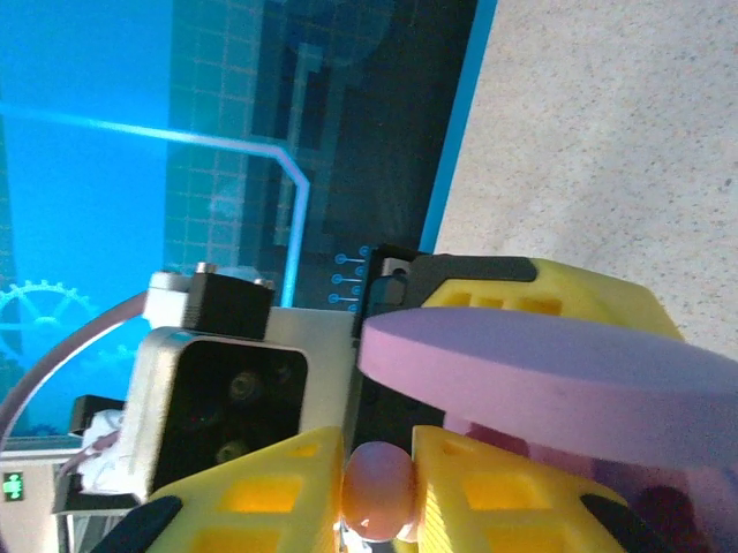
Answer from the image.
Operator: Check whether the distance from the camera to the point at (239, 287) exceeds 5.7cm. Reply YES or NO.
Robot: YES
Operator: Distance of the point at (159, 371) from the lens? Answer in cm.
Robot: The camera's distance to the point at (159, 371) comes out to 10.5cm.
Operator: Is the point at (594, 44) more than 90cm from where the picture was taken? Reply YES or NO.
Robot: NO
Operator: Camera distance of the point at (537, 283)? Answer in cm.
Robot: The depth at the point at (537, 283) is 10.0cm.
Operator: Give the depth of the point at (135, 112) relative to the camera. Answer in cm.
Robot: Along the camera's viewing axis, the point at (135, 112) is 60.3cm out.
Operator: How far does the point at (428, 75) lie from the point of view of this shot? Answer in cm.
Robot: Along the camera's viewing axis, the point at (428, 75) is 69.1cm out.
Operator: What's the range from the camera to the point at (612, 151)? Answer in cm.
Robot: In camera coordinates, the point at (612, 151) has a depth of 40.4cm.
